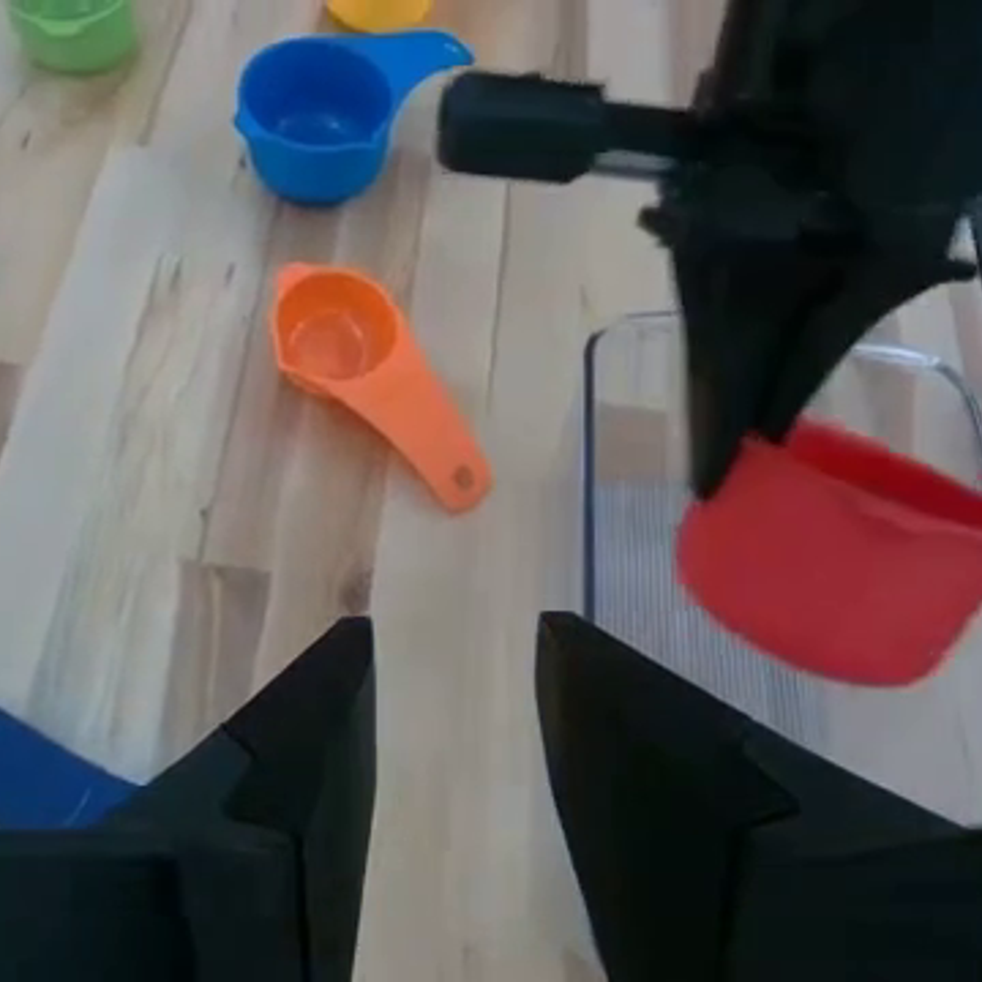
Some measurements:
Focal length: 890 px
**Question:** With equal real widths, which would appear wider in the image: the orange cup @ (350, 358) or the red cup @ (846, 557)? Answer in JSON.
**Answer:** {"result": "the red cup"}

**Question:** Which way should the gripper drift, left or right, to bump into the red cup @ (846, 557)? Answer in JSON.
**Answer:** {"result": "right"}

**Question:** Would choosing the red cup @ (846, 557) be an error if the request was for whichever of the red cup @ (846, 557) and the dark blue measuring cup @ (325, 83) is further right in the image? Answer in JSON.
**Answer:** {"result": "no"}

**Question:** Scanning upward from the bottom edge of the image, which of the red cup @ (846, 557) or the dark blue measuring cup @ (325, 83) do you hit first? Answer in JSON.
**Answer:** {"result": "the red cup"}

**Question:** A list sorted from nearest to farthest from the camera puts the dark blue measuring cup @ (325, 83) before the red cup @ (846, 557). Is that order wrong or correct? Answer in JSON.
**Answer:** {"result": "wrong"}

